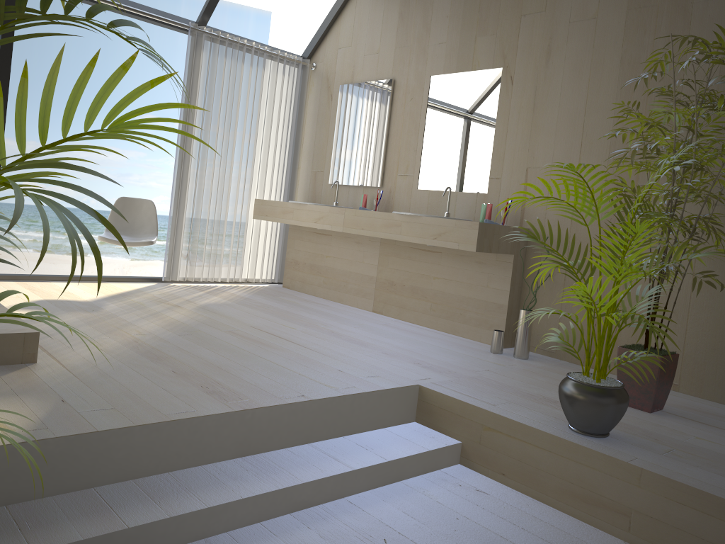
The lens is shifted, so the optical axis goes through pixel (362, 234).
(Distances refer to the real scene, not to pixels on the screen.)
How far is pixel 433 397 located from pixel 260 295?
8.36ft

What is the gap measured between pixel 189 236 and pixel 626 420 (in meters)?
3.63

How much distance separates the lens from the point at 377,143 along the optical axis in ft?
16.7

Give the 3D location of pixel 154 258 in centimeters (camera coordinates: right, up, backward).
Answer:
(-496, -59, -1497)

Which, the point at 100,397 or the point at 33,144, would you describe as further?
the point at 33,144

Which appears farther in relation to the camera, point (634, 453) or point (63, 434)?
point (634, 453)

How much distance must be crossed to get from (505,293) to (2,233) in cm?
1273

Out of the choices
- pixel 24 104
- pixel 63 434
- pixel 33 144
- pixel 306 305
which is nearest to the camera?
pixel 24 104

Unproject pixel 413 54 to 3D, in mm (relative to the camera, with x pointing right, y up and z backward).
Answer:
(401, 1406, -4891)

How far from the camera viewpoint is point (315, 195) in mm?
5684

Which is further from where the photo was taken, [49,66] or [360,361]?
[49,66]

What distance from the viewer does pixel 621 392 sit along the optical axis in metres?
2.34

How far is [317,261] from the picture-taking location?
17.7 feet

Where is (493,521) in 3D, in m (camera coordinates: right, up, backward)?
(0.45, -0.99, -2.17)

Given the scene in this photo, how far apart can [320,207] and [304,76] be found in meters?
1.61

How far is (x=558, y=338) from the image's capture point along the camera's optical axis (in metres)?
2.58

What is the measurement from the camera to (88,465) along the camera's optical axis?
186 cm

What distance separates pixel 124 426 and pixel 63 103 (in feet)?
44.8

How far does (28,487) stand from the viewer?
1.76 m

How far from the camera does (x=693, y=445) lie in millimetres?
2420

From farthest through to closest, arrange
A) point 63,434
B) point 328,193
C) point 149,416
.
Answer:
point 328,193 > point 149,416 > point 63,434

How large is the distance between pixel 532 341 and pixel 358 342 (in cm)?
114

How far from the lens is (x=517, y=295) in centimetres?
402
